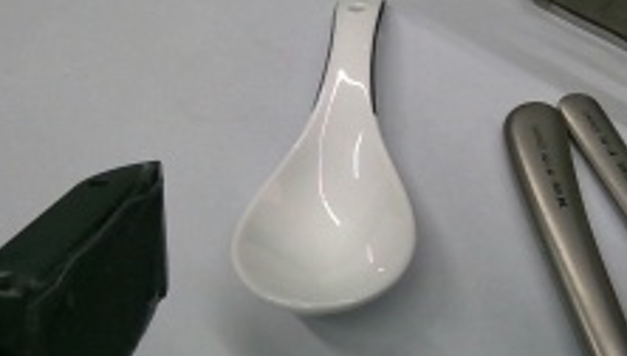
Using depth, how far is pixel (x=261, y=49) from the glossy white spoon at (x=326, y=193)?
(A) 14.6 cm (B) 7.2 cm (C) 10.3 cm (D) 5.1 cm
B
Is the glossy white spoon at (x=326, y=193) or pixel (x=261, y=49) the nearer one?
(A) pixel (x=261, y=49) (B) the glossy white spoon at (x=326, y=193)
B
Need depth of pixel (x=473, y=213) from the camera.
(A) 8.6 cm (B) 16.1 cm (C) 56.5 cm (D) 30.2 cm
B
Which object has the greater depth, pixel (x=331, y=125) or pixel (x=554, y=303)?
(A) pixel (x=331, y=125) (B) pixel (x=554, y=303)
A
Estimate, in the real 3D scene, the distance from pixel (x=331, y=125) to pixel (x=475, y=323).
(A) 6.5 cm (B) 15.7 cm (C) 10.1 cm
A
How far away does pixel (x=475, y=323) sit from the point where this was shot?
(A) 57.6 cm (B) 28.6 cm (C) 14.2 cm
C
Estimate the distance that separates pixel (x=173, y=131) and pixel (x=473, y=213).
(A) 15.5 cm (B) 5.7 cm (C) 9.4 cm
C
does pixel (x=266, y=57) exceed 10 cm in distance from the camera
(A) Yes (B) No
A
